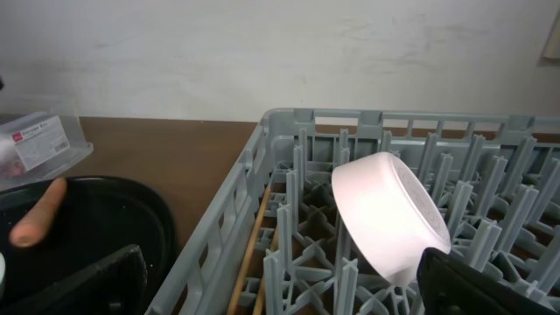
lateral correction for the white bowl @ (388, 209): Right
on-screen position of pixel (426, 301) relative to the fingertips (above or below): Below
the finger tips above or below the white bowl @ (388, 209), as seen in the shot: Below
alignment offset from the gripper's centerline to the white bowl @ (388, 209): 3.2 inches to the right / 2.1 inches down
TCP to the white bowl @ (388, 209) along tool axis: 4.2 inches
